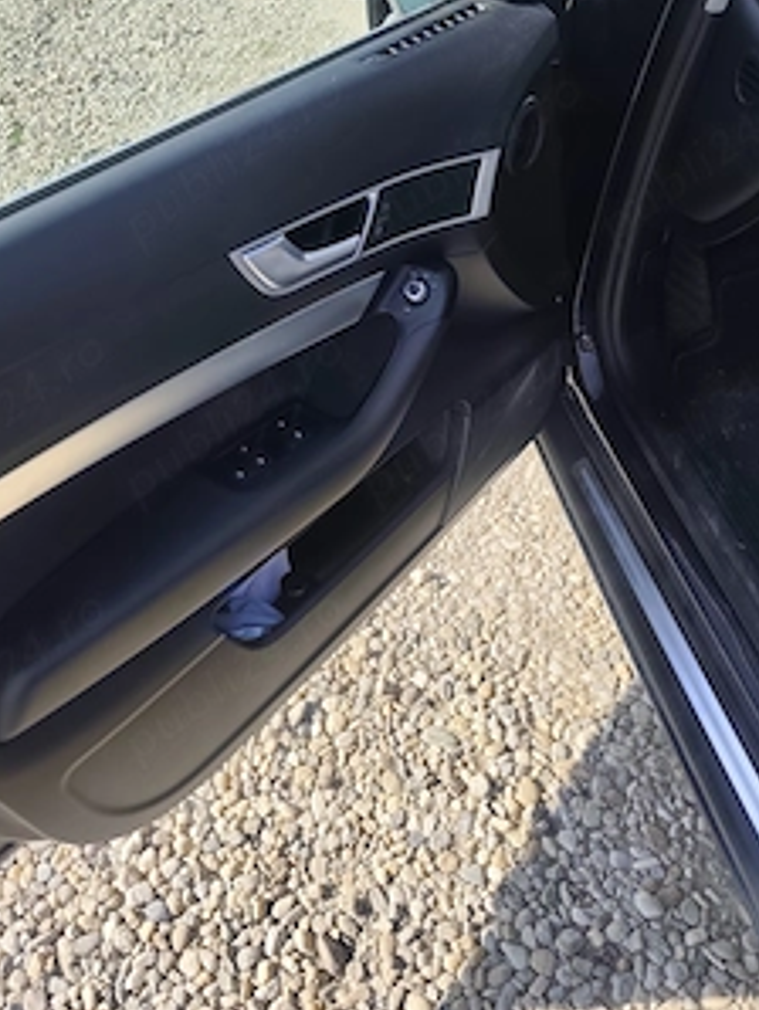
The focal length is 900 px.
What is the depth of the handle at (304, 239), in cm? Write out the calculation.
Edge pixels: (234, 266), (375, 201)
Real span ≈ 12.1 cm
Span in the image = √((375 - 234)² + (266 - 201)²) = 155 px
Depth = focal length · real span / span in the image = 900 · 12.1 / 155 = 70.3 cm
